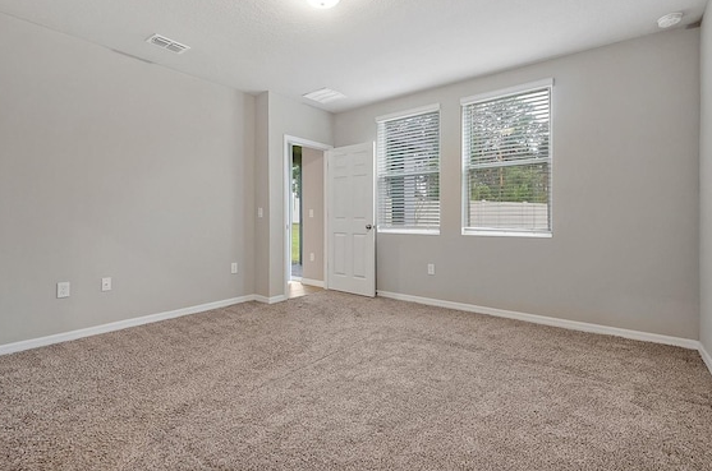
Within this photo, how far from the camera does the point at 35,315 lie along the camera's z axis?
306cm

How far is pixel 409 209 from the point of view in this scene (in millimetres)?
4830

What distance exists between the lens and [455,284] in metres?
4.35

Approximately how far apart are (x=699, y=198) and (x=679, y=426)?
192 centimetres

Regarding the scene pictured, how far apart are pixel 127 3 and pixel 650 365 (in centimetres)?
448

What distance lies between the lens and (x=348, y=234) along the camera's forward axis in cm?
522

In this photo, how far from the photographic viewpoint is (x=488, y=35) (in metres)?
3.11

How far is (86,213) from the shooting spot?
3316 mm

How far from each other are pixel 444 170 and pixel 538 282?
1.58 m

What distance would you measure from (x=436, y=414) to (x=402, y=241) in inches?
115

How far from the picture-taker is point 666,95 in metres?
3.07

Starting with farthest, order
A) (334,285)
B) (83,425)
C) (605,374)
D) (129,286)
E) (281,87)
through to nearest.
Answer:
1. (334,285)
2. (281,87)
3. (129,286)
4. (605,374)
5. (83,425)

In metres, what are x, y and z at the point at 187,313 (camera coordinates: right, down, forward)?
(-1.81, 0.83, 4.11)

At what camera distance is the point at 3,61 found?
2825 millimetres

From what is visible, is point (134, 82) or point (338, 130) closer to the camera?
point (134, 82)

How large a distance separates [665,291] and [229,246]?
14.1ft

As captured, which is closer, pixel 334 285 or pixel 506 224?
pixel 506 224

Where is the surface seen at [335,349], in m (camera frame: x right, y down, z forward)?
(-0.16, 0.90, 3.06)

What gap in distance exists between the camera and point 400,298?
484cm

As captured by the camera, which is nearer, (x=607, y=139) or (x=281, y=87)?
(x=607, y=139)

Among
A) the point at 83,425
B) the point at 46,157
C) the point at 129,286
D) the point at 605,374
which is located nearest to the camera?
the point at 83,425

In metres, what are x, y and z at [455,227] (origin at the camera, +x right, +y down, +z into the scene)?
(1.14, -0.09, 4.34)

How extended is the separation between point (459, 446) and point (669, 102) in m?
3.18
